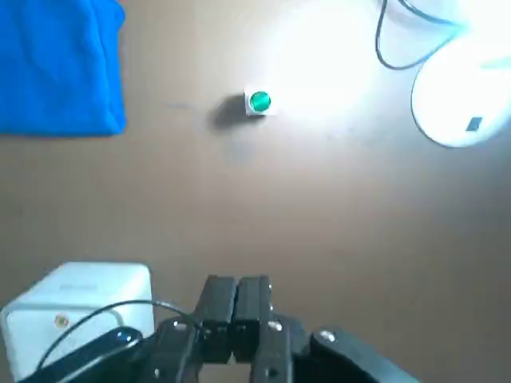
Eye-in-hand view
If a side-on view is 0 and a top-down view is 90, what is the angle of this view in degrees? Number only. 74
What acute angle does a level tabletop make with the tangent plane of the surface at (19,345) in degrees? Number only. 1
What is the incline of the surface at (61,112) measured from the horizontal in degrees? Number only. 5
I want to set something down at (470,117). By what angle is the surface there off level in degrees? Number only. 3
